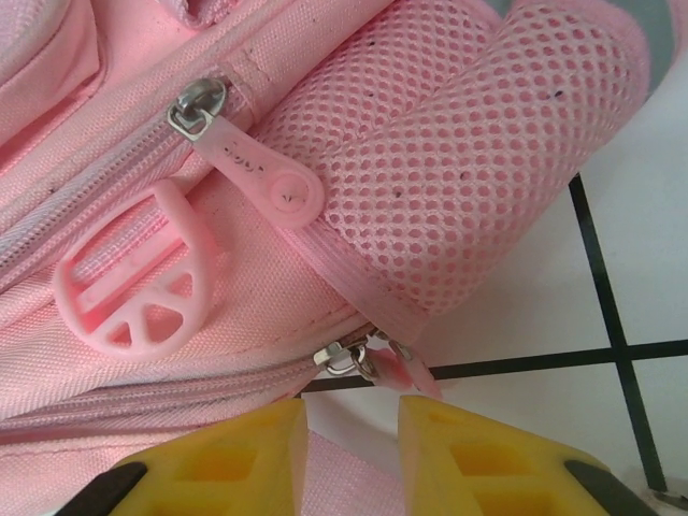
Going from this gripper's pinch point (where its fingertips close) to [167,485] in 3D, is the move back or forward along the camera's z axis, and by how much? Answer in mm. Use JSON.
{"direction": "back", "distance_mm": 34}

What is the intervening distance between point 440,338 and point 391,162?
6.1 centimetres

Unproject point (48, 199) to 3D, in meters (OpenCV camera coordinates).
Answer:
(-0.069, -0.015, 0.098)

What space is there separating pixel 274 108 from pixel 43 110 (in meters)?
0.064

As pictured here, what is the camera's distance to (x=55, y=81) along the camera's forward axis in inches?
4.54

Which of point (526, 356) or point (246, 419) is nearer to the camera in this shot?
point (246, 419)

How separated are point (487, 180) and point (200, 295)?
0.070 m

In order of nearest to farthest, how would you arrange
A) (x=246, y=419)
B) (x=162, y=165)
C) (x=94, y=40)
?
(x=246, y=419) → (x=162, y=165) → (x=94, y=40)

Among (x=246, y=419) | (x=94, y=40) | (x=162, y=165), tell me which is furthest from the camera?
(x=94, y=40)

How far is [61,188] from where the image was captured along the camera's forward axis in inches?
3.90

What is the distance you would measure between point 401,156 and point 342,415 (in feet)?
0.281

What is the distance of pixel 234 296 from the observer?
0.338ft

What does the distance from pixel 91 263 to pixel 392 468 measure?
4.07 inches

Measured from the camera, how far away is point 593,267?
0.121 metres

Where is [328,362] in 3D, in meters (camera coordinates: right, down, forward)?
(-0.004, 0.025, 0.108)

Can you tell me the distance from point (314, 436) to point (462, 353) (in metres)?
0.055

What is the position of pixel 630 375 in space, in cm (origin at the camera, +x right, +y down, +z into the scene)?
(7.6, 3.0, 11.2)

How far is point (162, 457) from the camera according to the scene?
0.066 metres

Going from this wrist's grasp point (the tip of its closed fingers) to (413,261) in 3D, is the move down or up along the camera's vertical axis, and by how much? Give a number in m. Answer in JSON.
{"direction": "up", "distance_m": 0.035}

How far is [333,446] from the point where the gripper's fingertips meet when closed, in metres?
0.048

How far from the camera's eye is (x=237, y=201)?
0.107m

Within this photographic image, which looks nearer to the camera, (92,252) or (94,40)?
(92,252)

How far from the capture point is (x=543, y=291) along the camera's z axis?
12.5 centimetres

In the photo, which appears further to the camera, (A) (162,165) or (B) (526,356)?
(B) (526,356)

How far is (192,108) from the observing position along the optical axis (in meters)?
0.098

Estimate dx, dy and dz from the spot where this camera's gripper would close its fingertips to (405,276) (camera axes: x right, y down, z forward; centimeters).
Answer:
(1.2, -3.1, 0.5)

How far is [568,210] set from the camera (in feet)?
0.417
